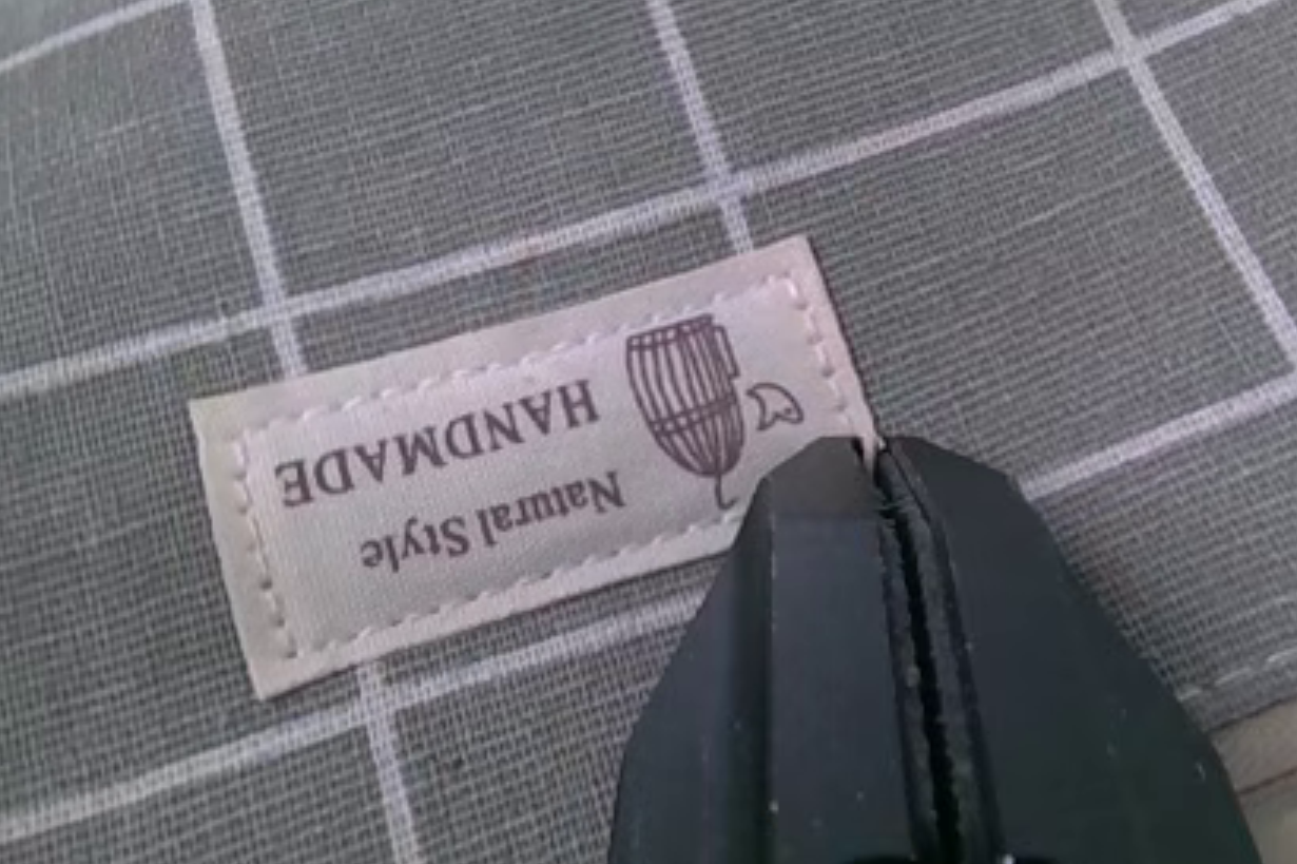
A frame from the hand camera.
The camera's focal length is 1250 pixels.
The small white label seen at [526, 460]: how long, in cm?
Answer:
5.5cm
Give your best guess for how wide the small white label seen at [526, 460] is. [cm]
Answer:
2.5cm
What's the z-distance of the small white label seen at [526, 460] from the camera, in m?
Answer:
0.105m
